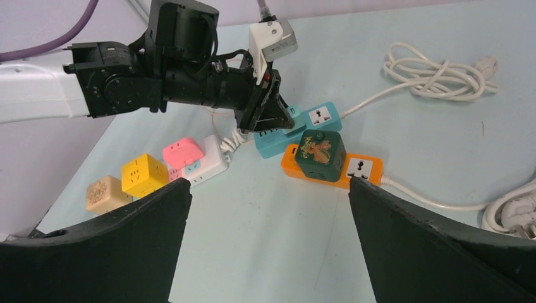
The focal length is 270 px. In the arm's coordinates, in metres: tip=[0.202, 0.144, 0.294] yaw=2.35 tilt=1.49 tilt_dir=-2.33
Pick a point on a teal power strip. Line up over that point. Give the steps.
Teal power strip: at (318, 118)
Where the gripper would land: (347, 275)
Error right in the image ≈ -0.007 m
Error up in the image ≈ 0.255 m
Image right, in the arm's axes = (cos(yaw), sin(yaw)) = (cos(2.35), sin(2.35)) = (-0.703, 0.711)
Image up, in the arm's axes = (-sin(yaw), cos(yaw)) = (-0.711, -0.703)
Move = error right × image right + error up × image up = -0.007 × (-0.703, 0.711) + 0.255 × (-0.711, -0.703) = (-0.176, -0.184) m
New position = tip + move = (0.202, 0.144) + (-0.176, -0.184) = (0.026, -0.040) m
Length of the move = √((-0.176)² + (-0.184)²) = 0.255 m
Already lined up (within 0.02 m)? 0.255 ≥ 0.02, so no
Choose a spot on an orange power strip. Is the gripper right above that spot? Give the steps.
Orange power strip: at (375, 170)
Where the gripper would land: (347, 275)
Error right in the image ≈ 0.065 m
Error up in the image ≈ 0.134 m
Image right, in the arm's axes = (cos(yaw), sin(yaw)) = (cos(2.35), sin(2.35)) = (-0.703, 0.711)
Image up, in the arm's axes = (-sin(yaw), cos(yaw)) = (-0.711, -0.703)
Move = error right × image right + error up × image up = 0.065 × (-0.703, 0.711) + 0.134 × (-0.711, -0.703) = (-0.141, -0.048) m
New position = tip + move = (0.202, 0.144) + (-0.141, -0.048) = (0.061, 0.096) m
Length of the move = √((-0.141)² + (-0.048)²) = 0.149 m
Lined up (within 0.02 m)? 0.149 ≥ 0.02, so no
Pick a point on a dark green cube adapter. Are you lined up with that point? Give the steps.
Dark green cube adapter: at (320, 154)
Where the gripper would land: (347, 275)
Error right in the image ≈ -0.002 m
Error up in the image ≈ 0.139 m
Image right, in the arm's axes = (cos(yaw), sin(yaw)) = (cos(2.35), sin(2.35)) = (-0.703, 0.711)
Image up, in the arm's axes = (-sin(yaw), cos(yaw)) = (-0.711, -0.703)
Move = error right × image right + error up × image up = -0.002 × (-0.703, 0.711) + 0.139 × (-0.711, -0.703) = (-0.097, -0.099) m
New position = tip + move = (0.202, 0.144) + (-0.097, -0.099) = (0.105, 0.045) m
Length of the move = √((-0.097)² + (-0.099)²) = 0.139 m
Lined up (within 0.02 m)? 0.139 ≥ 0.02, so no
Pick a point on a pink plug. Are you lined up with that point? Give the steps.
Pink plug: at (183, 153)
Where the gripper would land: (347, 275)
Error right in the image ≈ -0.255 m
Error up in the image ≈ 0.213 m
Image right, in the arm's axes = (cos(yaw), sin(yaw)) = (cos(2.35), sin(2.35)) = (-0.703, 0.711)
Image up, in the arm's axes = (-sin(yaw), cos(yaw)) = (-0.711, -0.703)
Move = error right × image right + error up × image up = -0.255 × (-0.703, 0.711) + 0.213 × (-0.711, -0.703) = (0.028, -0.331) m
New position = tip + move = (0.202, 0.144) + (0.028, -0.331) = (0.230, -0.187) m
Length of the move = √(0.028² + (-0.331)²) = 0.332 m
Lined up (within 0.02 m)? 0.332 ≥ 0.02, so no
